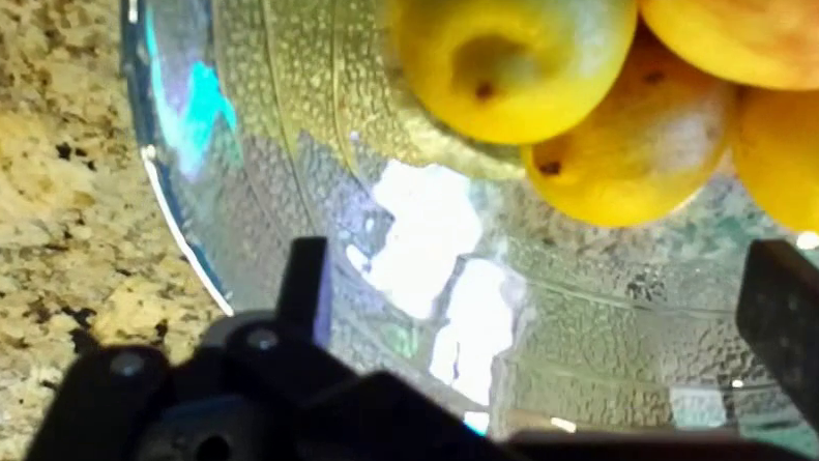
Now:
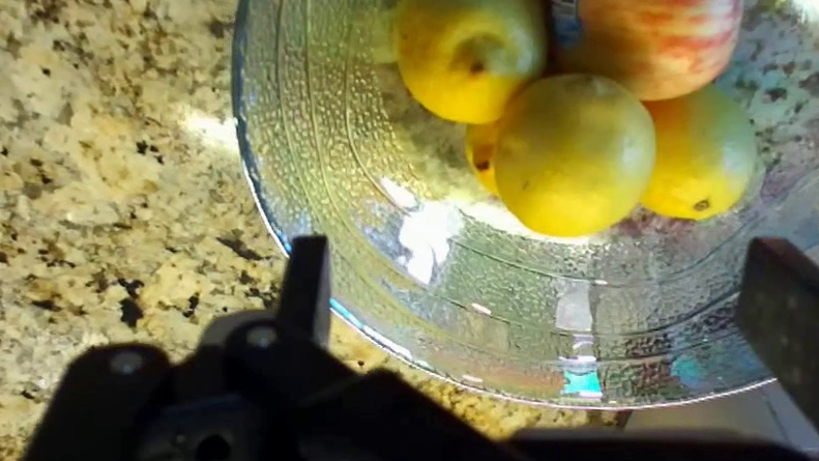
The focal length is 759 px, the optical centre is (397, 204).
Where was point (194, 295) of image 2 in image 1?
[161, 323]
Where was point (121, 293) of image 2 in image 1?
[69, 323]
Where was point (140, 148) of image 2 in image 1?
[61, 152]
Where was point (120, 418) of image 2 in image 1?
on the gripper
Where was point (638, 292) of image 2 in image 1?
hidden
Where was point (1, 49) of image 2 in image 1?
out of view
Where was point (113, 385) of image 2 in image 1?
on the gripper
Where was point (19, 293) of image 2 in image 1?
out of view
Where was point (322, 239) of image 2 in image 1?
on the gripper
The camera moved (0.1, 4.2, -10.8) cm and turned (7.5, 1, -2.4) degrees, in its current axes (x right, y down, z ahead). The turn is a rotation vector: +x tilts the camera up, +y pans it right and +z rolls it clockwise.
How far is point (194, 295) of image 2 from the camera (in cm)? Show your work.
In image 1: (161, 323)
Lens distortion: small
With the camera's turn undone = (161, 323) rotated by (-7.5, -1, 2.4) degrees = (132, 418)
Parallax in y = 418 - 295 = 123 px
Pixels from centre = 418 - 204 = 214 px
Depth = (focal length · move down - pixels from centre · move ahead) / parallax = (759 · 4.2 - 214 · (-10.8)) / 123 = (3187.8 - (-2311.2)) / 123 = 5499 / 123 = 44.7 cm
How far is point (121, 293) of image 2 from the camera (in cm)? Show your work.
In image 1: (69, 323)
Lens distortion: small
With the camera's turn undone = (69, 323) rotated by (-7.5, -1, 2.4) degrees = (36, 414)
Parallax in y = 414 - 293 = 121 px
Pixels from centre = 414 - 204 = 210 px
Depth = (focal length · move down - pixels from centre · move ahead) / parallax = (759 · 4.2 - 210 · (-10.8)) / 121 = (3187.8 - (-2268)) / 121 = 5455.8 / 121 = 45.1 cm
